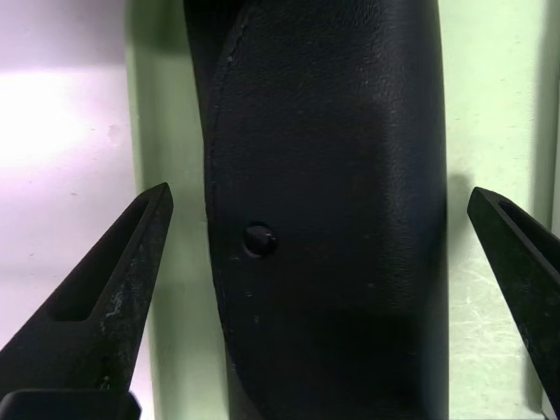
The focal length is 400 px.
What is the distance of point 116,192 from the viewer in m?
0.146

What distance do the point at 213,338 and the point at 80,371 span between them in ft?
0.282

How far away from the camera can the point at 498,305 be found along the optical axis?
5.34 inches

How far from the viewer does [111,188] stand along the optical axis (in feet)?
0.480

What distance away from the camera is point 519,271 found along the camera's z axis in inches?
3.66

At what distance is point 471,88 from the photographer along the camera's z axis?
0.416 ft

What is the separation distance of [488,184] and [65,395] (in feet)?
0.421

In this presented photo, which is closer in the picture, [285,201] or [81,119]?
[285,201]

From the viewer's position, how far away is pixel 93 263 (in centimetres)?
8.7

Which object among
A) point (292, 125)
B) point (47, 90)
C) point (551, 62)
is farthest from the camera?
point (47, 90)

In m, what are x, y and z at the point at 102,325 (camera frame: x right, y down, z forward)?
(-0.032, 0.021, 0.073)

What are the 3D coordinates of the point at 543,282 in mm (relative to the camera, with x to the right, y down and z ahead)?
(56, 16, 84)

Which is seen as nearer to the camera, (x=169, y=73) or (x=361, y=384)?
(x=361, y=384)

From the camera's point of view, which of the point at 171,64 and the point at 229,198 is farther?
the point at 171,64

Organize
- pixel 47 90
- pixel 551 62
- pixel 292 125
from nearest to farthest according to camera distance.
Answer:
pixel 292 125, pixel 551 62, pixel 47 90

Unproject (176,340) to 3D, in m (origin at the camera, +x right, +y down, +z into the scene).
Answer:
(-0.038, 0.049, 0.150)

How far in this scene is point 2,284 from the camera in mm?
156

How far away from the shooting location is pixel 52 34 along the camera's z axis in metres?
0.142

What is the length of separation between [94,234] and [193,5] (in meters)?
0.088

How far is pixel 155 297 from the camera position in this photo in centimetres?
14.9

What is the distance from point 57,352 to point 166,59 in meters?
0.101

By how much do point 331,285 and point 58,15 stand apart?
0.132m

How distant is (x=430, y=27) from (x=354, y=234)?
0.054m
